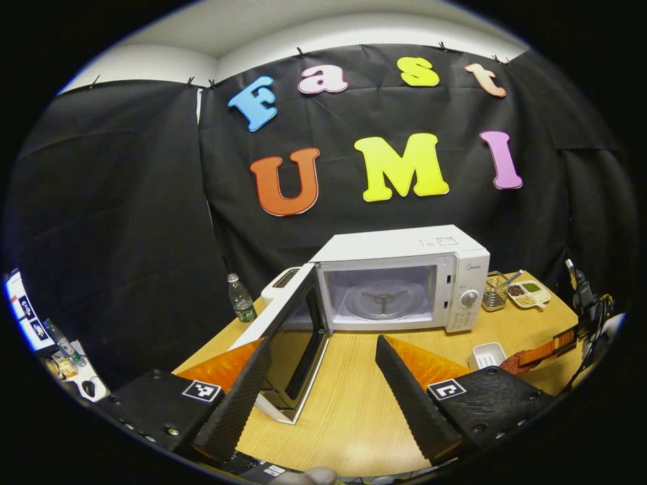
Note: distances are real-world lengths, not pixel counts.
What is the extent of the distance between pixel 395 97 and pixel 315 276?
0.906 m

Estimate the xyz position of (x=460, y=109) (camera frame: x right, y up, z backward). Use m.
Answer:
(0.601, 0.676, -0.630)

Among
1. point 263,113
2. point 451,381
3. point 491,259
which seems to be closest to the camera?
point 451,381

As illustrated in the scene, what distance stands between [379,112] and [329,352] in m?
1.009

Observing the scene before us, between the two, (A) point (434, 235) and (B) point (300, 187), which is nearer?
(A) point (434, 235)

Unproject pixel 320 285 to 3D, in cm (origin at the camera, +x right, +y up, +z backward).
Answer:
(-0.8, -11.7, -51.0)

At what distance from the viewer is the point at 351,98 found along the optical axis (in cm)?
74.4

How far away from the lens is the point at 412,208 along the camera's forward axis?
799mm

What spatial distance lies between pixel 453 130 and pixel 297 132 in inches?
26.92

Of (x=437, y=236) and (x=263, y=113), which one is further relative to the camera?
(x=263, y=113)

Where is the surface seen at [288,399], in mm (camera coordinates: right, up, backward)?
(-61, -292, -262)

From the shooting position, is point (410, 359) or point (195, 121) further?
point (195, 121)

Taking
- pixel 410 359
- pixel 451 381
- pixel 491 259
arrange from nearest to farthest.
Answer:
1. pixel 451 381
2. pixel 410 359
3. pixel 491 259

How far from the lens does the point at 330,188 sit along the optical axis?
850 mm

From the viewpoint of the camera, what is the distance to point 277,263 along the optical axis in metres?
0.940

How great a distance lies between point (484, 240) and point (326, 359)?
809mm

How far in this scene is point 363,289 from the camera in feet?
2.292

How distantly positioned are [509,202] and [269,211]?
1.069m

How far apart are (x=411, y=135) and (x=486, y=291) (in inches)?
28.48

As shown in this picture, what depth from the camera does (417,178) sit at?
0.770m

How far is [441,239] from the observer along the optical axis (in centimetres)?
49.6

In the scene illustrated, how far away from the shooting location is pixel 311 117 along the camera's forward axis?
798mm

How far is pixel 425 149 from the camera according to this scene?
0.737m
